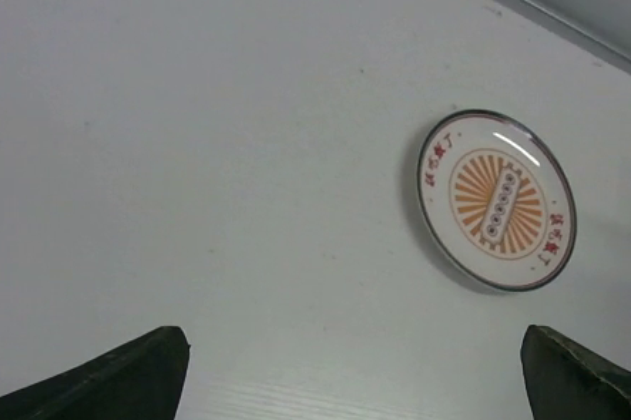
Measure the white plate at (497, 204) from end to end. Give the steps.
True size ~ 17.4 cm
Endpoints: (453, 114), (539, 286)
Size in pixels = sqrt((539 - 453)**2 + (286 - 114)**2) = 192 px
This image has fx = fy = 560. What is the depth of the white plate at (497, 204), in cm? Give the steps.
Depth = focal length * true size / size in pixels = 560 * 17.4 / 192 = 50.8 cm
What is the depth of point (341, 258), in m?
0.436
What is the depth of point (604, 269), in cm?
55.4
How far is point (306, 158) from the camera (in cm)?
44.4
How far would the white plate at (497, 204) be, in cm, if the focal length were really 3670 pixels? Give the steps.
Depth = focal length * true size / size in pixels = 3670 * 17.4 / 192 = 332.6 cm
